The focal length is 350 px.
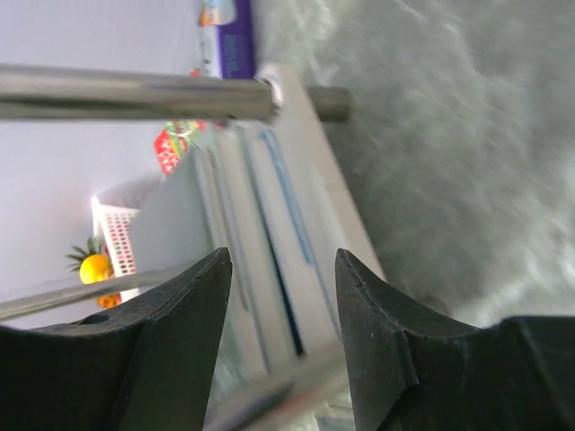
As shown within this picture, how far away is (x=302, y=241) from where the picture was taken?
0.692 ft

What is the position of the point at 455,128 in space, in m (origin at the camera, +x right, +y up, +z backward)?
(0.089, 0.047, -0.195)

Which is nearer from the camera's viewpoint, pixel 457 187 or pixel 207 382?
pixel 207 382

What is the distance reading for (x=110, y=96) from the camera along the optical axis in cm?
16.8

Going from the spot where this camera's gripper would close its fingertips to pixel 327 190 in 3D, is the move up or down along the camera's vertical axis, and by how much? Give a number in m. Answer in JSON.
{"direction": "up", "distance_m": 0.031}

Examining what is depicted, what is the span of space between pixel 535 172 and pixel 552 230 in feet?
0.093

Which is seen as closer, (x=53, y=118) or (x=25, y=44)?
(x=53, y=118)

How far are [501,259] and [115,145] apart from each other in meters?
0.594

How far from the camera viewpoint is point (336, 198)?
19.4 centimetres

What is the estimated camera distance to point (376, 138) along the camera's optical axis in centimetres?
24.0

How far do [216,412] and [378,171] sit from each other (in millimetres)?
174

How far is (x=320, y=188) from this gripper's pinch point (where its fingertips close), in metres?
0.060

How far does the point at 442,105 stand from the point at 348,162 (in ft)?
0.272

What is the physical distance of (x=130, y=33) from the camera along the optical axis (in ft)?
1.398

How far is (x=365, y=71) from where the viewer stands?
0.240 metres

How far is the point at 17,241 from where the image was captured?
0.692m

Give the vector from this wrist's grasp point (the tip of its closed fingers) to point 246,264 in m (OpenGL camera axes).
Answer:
(-0.019, -0.008, -0.031)

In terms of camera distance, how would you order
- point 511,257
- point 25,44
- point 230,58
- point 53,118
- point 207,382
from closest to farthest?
point 207,382
point 53,118
point 511,257
point 230,58
point 25,44

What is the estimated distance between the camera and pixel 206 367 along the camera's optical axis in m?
0.107

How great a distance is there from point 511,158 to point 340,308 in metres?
0.119

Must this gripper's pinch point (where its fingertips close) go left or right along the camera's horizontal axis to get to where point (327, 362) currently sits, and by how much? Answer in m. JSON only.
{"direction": "right", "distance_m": 0.021}

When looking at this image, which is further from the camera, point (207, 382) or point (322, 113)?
point (322, 113)

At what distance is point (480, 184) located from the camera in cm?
18.9

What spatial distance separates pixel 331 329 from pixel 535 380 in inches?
6.91

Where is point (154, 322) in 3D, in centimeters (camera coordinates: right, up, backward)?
(-2.9, -2.2, -7.2)

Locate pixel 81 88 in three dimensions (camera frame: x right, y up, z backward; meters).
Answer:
(-0.098, 0.057, -0.160)

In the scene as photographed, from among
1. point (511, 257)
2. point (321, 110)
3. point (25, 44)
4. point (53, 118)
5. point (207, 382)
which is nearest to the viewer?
point (207, 382)
